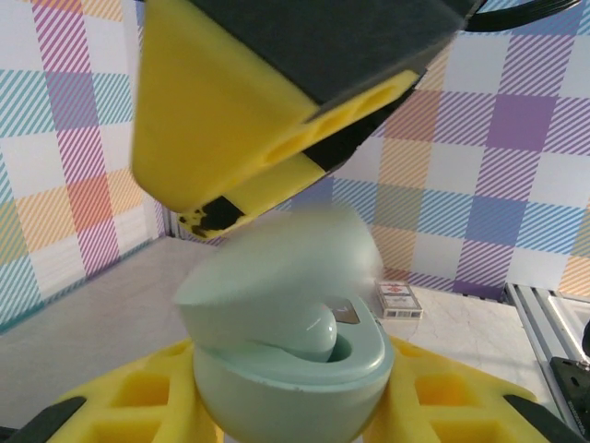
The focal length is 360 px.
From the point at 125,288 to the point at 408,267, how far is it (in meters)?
0.541

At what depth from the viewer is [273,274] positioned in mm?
61

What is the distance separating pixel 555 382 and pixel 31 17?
33.97 inches

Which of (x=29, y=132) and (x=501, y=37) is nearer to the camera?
(x=29, y=132)

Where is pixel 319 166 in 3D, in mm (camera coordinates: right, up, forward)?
(13, 24, 155)

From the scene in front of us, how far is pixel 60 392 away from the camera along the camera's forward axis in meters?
0.411

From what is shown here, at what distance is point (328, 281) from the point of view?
0.061 metres

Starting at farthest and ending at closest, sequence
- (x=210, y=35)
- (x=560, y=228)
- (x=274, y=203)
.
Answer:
(x=560, y=228), (x=274, y=203), (x=210, y=35)

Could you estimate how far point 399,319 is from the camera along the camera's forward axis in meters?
0.567

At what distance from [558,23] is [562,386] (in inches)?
20.40

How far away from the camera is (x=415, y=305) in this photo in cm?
57.1

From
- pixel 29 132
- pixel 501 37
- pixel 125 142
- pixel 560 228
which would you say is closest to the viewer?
pixel 29 132

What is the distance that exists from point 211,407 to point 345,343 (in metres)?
0.027

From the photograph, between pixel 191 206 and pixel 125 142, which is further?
pixel 125 142

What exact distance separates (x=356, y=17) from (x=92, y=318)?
23.50 inches

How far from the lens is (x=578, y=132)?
1.900 feet

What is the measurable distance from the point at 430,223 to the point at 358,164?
181 mm

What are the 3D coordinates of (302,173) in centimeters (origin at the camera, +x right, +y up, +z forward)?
(0.5, 2.0, 15.2)

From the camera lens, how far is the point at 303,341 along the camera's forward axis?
0.215 ft

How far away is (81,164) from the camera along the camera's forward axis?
0.625 meters

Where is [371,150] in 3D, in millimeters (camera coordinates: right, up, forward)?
(157, 137, 693)

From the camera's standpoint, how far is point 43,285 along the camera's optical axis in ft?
1.917

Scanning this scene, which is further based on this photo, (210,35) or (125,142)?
(125,142)
